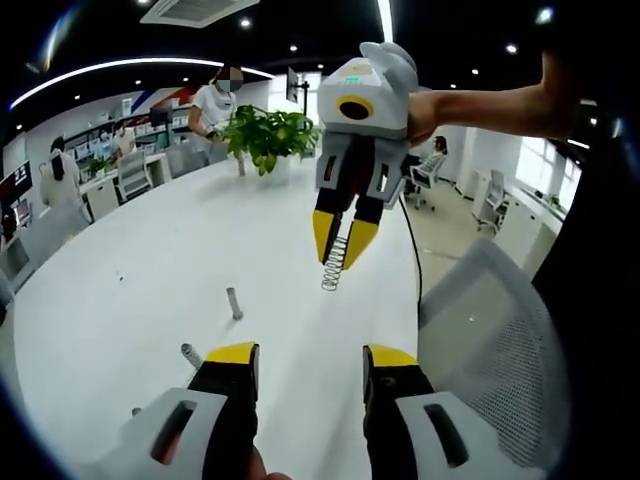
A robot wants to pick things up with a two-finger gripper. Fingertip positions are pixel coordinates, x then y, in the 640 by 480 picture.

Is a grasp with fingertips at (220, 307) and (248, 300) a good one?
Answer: Yes

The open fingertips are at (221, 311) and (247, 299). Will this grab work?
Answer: Yes

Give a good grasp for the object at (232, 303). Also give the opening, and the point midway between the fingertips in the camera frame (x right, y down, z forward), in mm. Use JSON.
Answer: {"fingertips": [[220, 310], [248, 299]], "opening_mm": 45, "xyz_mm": [-115, 79, 281]}

